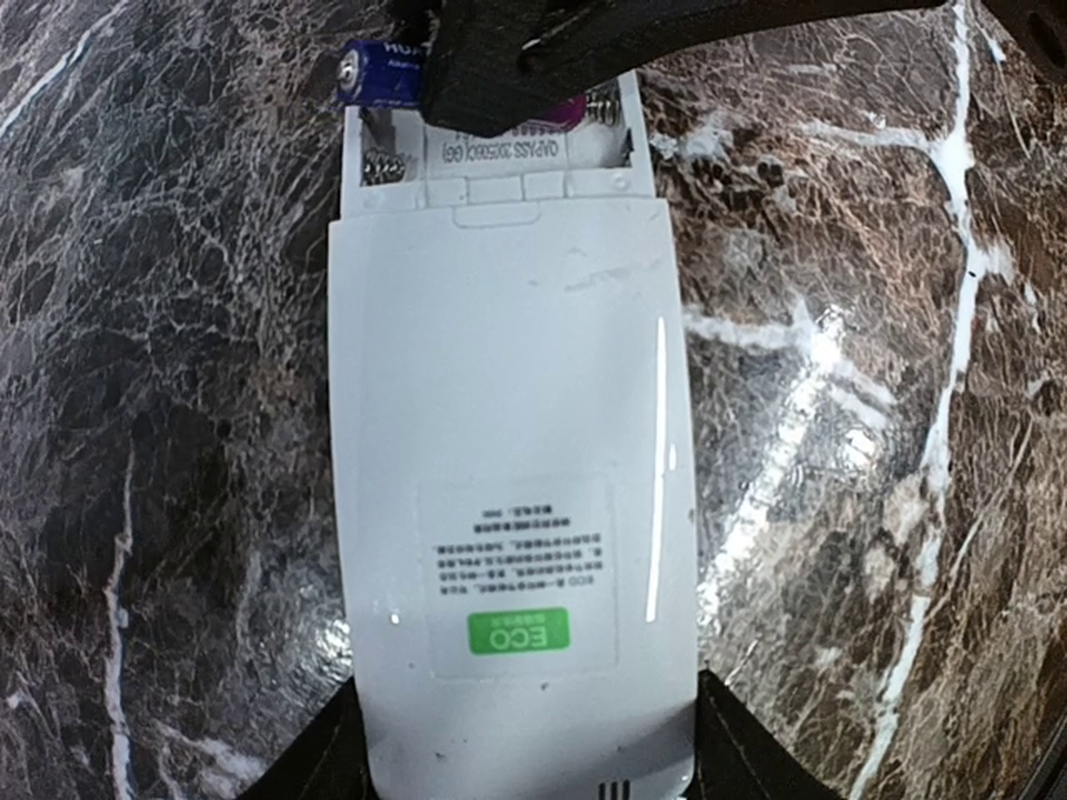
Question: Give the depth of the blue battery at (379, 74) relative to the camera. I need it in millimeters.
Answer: About 67 mm.

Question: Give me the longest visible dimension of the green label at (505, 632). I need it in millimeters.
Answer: About 14 mm.

